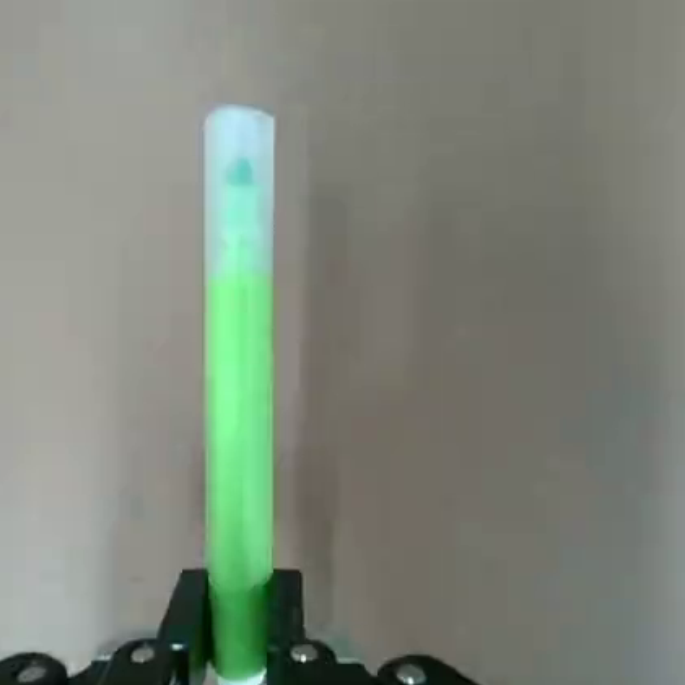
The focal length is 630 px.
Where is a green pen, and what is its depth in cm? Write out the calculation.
Pixel: (238, 134)
Endpoints: (207, 399), (272, 399)
Apparent span = 272 - 207 = 65 px
Physical span ≈ 1.5 cm
Depth = focal length · physical span / apparent span = 630 · 1.5 / 65 = 14.5 cm
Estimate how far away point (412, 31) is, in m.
0.249
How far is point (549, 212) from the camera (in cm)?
25.0
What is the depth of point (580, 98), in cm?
25.1
